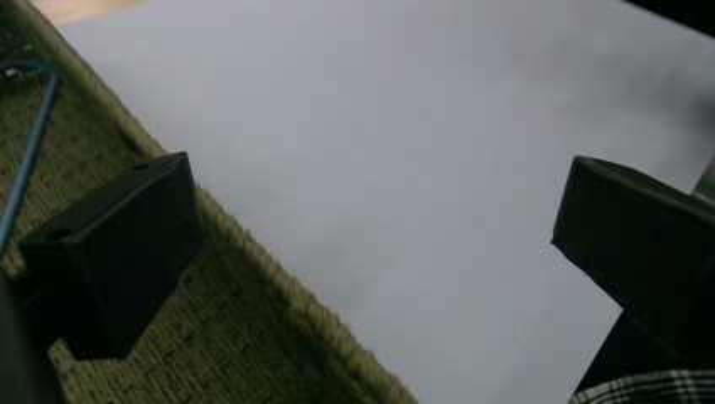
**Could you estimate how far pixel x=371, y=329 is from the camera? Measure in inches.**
8.3 inches

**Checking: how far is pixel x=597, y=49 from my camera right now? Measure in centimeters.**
42.8 centimeters

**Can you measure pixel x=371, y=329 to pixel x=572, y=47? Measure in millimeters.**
410 millimeters

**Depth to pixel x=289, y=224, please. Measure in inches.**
9.6 inches

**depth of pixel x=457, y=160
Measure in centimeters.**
29.8 centimeters

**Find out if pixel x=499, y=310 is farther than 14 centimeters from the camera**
yes

